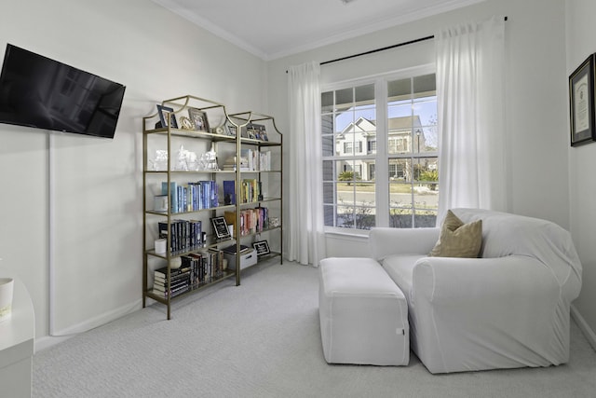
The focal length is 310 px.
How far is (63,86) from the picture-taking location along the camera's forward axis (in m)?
2.10

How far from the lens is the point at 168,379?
5.76 feet

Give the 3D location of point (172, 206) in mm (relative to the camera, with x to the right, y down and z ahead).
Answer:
(-1077, 64, 2650)

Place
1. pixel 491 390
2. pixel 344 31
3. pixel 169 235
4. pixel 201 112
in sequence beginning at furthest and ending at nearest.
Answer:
pixel 344 31 > pixel 201 112 > pixel 169 235 > pixel 491 390

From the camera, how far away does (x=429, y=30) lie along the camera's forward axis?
3.17m

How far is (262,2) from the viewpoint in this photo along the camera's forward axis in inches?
119

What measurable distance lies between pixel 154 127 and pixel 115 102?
1.42 ft

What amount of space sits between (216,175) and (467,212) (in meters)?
2.54

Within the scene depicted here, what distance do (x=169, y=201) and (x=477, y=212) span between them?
252cm

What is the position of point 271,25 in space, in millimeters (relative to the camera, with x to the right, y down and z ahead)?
(-299, -1950, 3469)

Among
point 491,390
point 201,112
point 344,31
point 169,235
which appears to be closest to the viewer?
point 491,390

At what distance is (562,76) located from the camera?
8.59ft

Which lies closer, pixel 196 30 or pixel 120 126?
pixel 120 126

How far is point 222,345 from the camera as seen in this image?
2115mm

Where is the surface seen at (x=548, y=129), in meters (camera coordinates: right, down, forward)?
(2.18, -0.61, 2.69)

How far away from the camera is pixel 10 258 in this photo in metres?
1.96

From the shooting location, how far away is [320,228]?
12.7 feet

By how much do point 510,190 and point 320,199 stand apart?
196 cm

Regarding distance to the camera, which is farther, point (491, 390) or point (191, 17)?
point (191, 17)

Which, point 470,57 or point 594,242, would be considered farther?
point 470,57

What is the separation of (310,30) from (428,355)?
11.3ft

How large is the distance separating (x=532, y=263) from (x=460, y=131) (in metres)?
1.57

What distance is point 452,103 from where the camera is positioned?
297 cm
